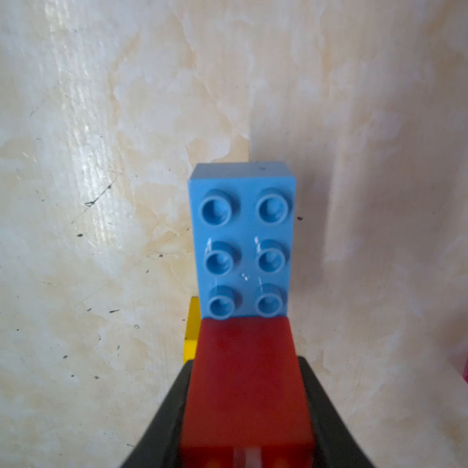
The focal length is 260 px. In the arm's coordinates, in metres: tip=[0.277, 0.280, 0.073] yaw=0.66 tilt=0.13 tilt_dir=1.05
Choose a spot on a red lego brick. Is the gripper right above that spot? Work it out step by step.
Red lego brick: pixel (245, 389)
Where the gripper would land: (235, 268)
Gap right in the picture ≈ -0.004 m
Gap up in the picture ≈ 0.018 m, after correcting for the viewing angle (in raw pixels, the point is below the landing spot)
Picture right, in the arm's axes = (cos(yaw), sin(yaw)) = (cos(0.66), sin(0.66)) = (0.790, 0.613)
Picture up, in the arm's axes = (-sin(yaw), cos(yaw)) = (-0.613, 0.790)
Move = gap right × picture right + gap up × picture up = -0.004 × (0.790, 0.613) + 0.018 × (-0.613, 0.790) = (-0.014, 0.012) m
Goal = tip + move = (0.277, 0.280) + (-0.014, 0.012) = (0.263, 0.292) m
Distance to move = √((-0.014)² + 0.012²) = 0.018 m
Lined up (within 0.02 m)? 0.018 < 0.02, so yes
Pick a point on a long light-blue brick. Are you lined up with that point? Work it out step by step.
Long light-blue brick: pixel (243, 239)
Where the gripper would land: (235, 268)
Gap right in the picture ≈ -0.002 m
Gap up in the picture ≈ 0.048 m
Picture right, in the arm's axes = (cos(yaw), sin(yaw)) = (cos(0.66), sin(0.66)) = (0.790, 0.613)
Picture up, in the arm's axes = (-sin(yaw), cos(yaw)) = (-0.613, 0.790)
Move = gap right × picture right + gap up × picture up = -0.002 × (0.790, 0.613) + 0.048 × (-0.613, 0.790) = (-0.031, 0.037) m
Goal = tip + move = (0.277, 0.280) + (-0.031, 0.037) = (0.246, 0.317) m
Distance to move = √((-0.031)² + 0.037²) = 0.048 m
Lined up (within 0.02 m)? 0.048 ≥ 0.02, so no
